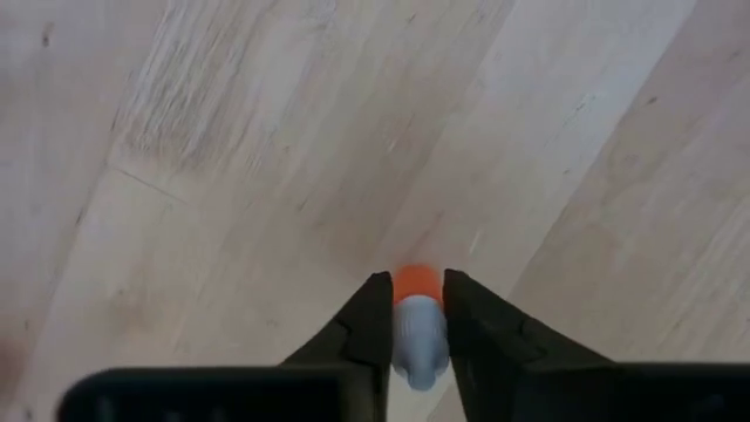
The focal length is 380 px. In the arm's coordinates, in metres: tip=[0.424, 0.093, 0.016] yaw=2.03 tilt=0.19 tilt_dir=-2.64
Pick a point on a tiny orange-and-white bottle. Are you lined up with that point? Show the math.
Tiny orange-and-white bottle: pixel (418, 322)
Going straight down, the gripper lands at: (413, 281)
Gap right in the image: about 0.000 m
Gap up in the image: about -0.004 m
Image right, in the arm's axes = (cos(yaw), sin(yaw)) = (cos(2.03), sin(2.03)) = (-0.443, 0.896)
Image up, in the arm's axes = (-sin(yaw), cos(yaw)) = (-0.896, -0.443)
Move = gap right * image right + gap up * image up = 0.000 * (-0.443, 0.896) + (-0.004) * (-0.896, -0.443) = (0.004, 0.002) m
Goal = tip + move = (0.424, 0.093) + (0.004, 0.002) = (0.428, 0.095) m
Length of the move = sqrt(0.004^2 + 0.002^2) = 0.004 m
Lined up (within 0.02 m)? 0.004 < 0.02, so yes
